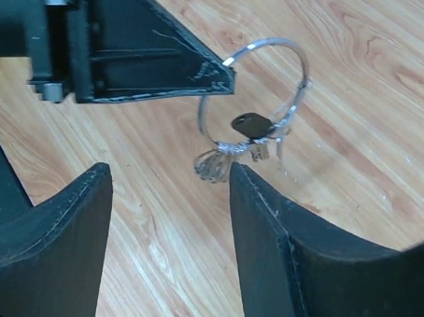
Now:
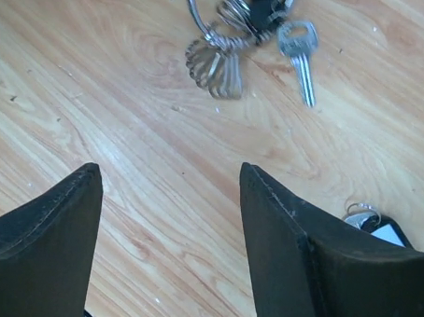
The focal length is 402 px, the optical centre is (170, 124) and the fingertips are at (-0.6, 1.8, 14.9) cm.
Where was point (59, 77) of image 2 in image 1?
[149, 175]
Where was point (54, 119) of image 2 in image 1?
[137, 204]
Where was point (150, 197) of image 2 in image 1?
[196, 281]
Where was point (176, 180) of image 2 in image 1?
[218, 272]
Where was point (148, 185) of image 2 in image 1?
[197, 271]
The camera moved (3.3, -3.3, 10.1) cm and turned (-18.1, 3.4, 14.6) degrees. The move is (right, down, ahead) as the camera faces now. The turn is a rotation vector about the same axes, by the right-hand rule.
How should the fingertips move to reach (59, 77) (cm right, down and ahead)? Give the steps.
Match in image 1: (149, 175)
Lens distortion: small
With the camera's turn undone = (149, 175) rotated by (18.1, -3.4, -14.6) degrees = (122, 55)
Shift in x = 122 - 59 = 63 px
Pixels from centre = 122 - 170 = -48 px
Depth = (focal length * move right - pixels from centre * move ahead) / shift = (402 * 3.3 - (-48) * 10.1) / 63 = (1326.6 - (-484.8)) / 63 = 1811.4 / 63 = 28.8 cm
Right of the camera = (x - centre x) * depth / focal length = (59 - 170) * 28.8 / 402 = -8.0 cm
Down from the camera = (y - centre y) * depth / focal length = (77 - 124) * 28.8 / 402 = -3.4 cm
Offset = (right, down, depth) - fingertips = (-8.0, -3.4, 28.8) - (-0.6, 1.8, 14.9) = (-7.4, -5.2, 13.9) cm
Between the fingers? no
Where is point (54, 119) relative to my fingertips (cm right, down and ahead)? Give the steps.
Match in image 1: (137, 204)
Lens distortion: small
With the camera's turn undone = (137, 204) rotated by (18.1, -3.4, -14.6) degrees = (119, 86)
Shift in x = 119 - 54 = 65 px
Pixels from centre = 119 - 170 = -51 px
Depth = (focal length * move right - pixels from centre * move ahead) / shift = (402 * 3.3 - (-51) * 10.1) / 65 = (1326.6 - (-515.1)) / 65 = 1841.7 / 65 = 28.3 cm
Right of the camera = (x - centre x) * depth / focal length = (54 - 170) * 28.3 / 402 = -8.2 cm
Down from the camera = (y - centre y) * depth / focal length = (119 - 124) * 28.3 / 402 = -0.4 cm
Offset = (right, down, depth) - fingertips = (-8.2, -0.4, 28.3) - (-0.6, 1.8, 14.9) = (-7.6, -2.2, 13.4) cm
Between the fingers? no
